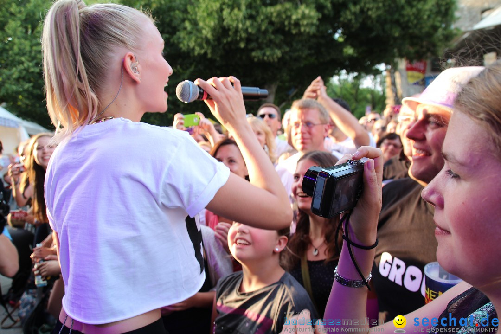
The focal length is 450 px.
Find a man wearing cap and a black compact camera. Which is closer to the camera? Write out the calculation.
Man wearing cap: pixel (408, 201), depth ≈ 135.2 cm
Black compact camera: pixel (334, 187), depth ≈ 76.6 cm
Compare the depths: 76.6 < 135.2
Closer to the camera: black compact camera
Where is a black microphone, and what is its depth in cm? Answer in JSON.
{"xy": [199, 93], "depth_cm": 106.7}
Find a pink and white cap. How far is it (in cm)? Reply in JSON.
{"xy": [444, 88], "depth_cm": 119.2}
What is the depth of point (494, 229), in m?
0.66
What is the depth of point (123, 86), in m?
0.90
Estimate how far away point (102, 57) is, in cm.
87.8
